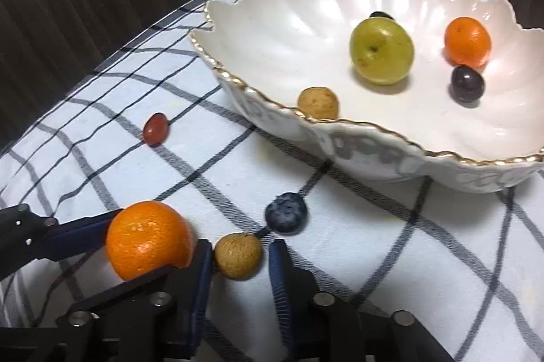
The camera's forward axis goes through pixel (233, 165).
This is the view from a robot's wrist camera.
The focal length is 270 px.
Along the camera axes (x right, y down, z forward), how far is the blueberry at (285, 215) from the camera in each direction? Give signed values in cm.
(2.2, 2.0, 12.9)
